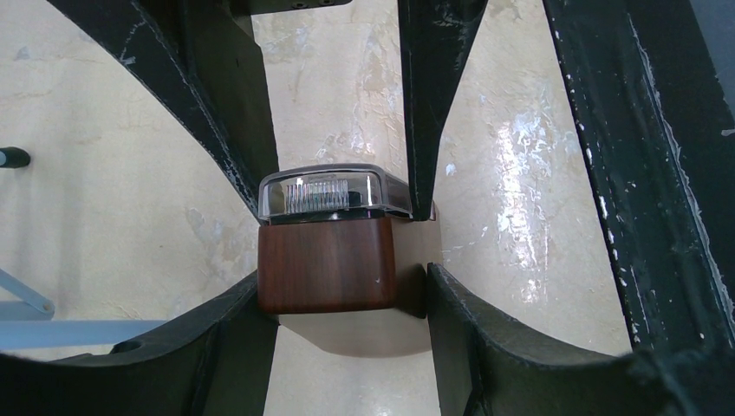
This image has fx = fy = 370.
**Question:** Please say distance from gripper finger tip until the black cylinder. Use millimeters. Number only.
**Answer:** 375

